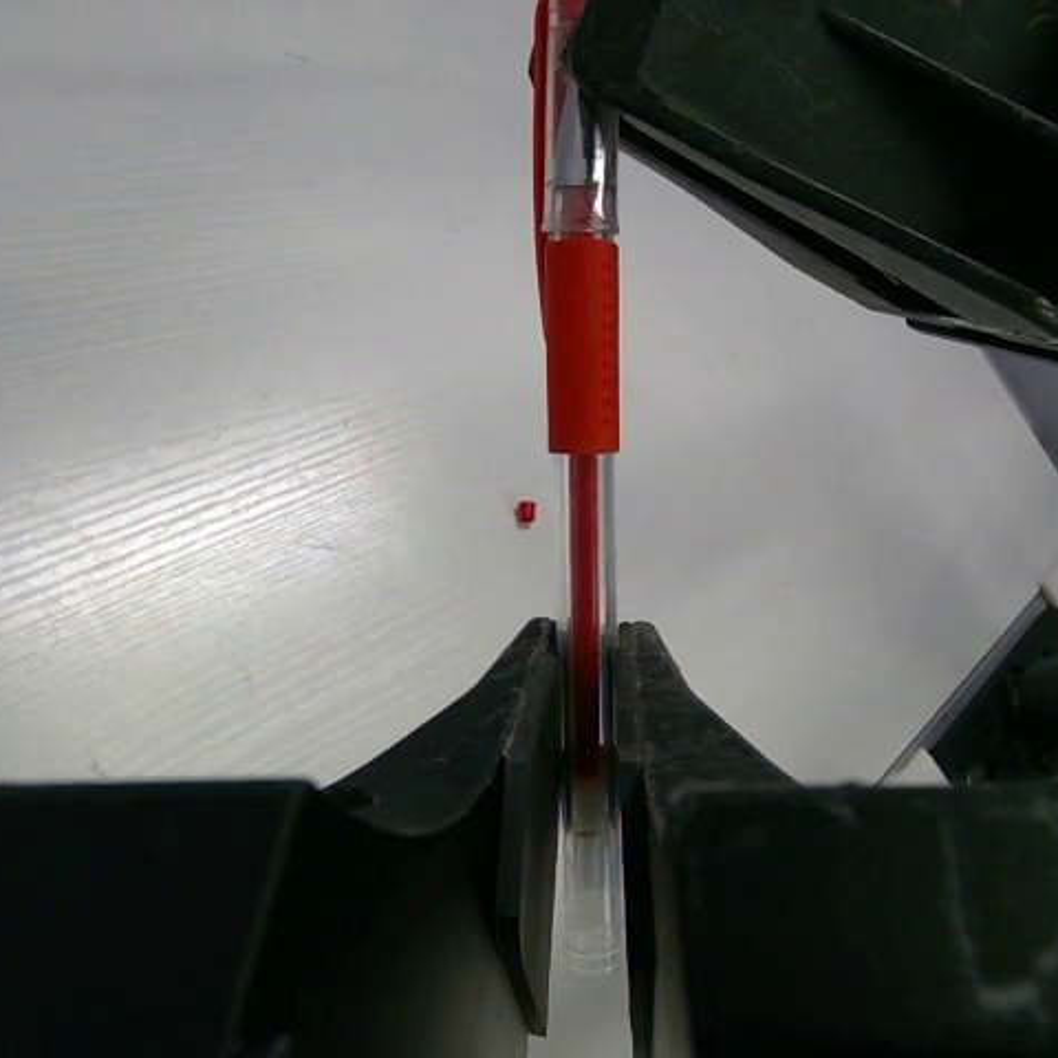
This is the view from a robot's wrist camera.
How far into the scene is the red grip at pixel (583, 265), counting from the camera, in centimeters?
12.0cm.
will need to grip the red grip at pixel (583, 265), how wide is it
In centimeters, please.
It measures about 1.0cm.
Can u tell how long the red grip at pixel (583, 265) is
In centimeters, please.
Looks like 3.0cm.
